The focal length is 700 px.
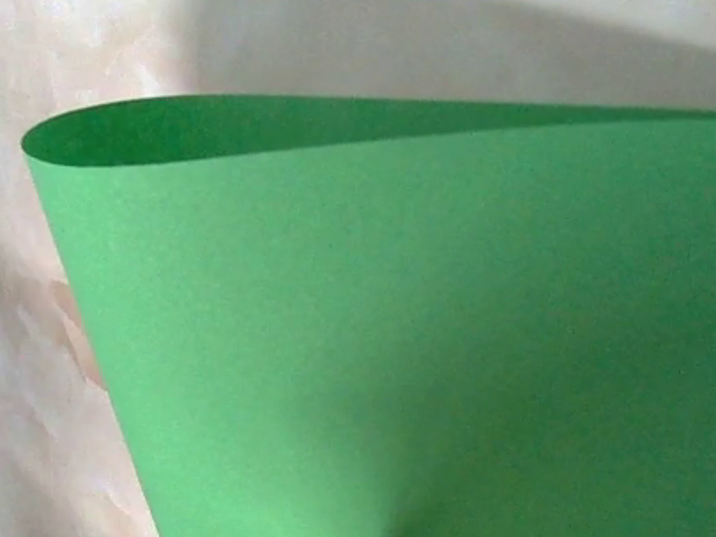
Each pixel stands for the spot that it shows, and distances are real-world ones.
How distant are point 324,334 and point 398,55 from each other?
0.110 feet

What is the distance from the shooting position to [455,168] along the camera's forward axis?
0.224ft

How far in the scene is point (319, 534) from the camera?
0.097 meters

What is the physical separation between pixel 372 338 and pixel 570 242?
0.027m

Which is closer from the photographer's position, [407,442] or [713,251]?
[713,251]

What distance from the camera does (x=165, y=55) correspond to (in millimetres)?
101

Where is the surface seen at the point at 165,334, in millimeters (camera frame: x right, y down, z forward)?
(-29, 10, 105)

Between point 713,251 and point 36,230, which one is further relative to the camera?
point 36,230

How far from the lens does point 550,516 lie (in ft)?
0.237

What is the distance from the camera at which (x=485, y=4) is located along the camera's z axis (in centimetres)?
6.5

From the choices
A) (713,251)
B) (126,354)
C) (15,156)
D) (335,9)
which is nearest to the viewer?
(713,251)

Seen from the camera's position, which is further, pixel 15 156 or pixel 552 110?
pixel 15 156

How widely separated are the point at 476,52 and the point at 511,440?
0.040 meters

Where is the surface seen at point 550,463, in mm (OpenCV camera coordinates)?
(20, 20, 71)

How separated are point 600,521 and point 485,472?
1.3 cm

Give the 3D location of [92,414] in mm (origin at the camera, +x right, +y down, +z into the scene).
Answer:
(-56, 31, 148)

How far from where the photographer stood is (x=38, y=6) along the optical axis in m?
0.123

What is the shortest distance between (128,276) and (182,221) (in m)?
0.017

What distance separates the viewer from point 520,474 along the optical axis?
73 mm

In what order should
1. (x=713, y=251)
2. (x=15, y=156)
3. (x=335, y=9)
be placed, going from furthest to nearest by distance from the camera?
(x=15, y=156)
(x=335, y=9)
(x=713, y=251)

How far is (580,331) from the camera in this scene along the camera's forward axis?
0.213 ft

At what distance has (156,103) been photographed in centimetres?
9.4

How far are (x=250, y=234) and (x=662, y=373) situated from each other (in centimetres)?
5.1
